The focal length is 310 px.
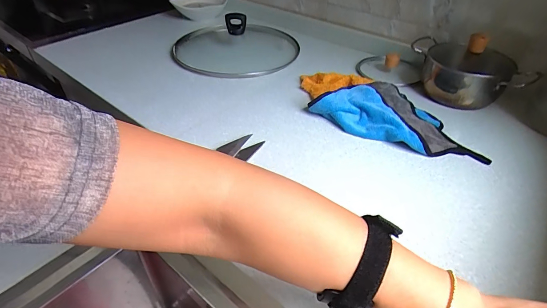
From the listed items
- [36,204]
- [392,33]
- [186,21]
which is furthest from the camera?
[186,21]

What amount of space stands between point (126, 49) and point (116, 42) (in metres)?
0.037

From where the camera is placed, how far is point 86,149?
0.490 feet

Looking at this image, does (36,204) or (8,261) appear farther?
(8,261)

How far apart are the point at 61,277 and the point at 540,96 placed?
0.790 m

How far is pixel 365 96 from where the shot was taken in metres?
0.581

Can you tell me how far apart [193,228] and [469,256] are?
0.348 metres

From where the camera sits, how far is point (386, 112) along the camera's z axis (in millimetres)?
543

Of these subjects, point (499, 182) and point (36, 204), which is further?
point (499, 182)

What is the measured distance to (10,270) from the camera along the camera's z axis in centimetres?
34.8

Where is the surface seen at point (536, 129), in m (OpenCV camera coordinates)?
(0.484, -0.045, 0.567)

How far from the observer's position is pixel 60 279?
0.348m

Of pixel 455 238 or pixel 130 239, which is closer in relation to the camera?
pixel 130 239

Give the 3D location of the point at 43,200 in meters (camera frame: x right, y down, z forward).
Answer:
(-0.104, 0.021, 0.139)

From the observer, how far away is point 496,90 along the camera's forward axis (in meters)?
0.578

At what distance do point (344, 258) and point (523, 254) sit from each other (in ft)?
1.025

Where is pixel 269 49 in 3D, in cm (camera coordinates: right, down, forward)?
(-1.0, -27.4, 81.1)

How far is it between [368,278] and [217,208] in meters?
0.113

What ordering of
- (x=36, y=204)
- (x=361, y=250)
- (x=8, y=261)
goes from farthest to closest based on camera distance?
(x=8, y=261) → (x=361, y=250) → (x=36, y=204)

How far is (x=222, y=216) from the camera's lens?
0.190 m

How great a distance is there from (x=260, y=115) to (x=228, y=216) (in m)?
0.415

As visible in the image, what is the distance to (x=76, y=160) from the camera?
145mm

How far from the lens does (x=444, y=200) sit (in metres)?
0.440
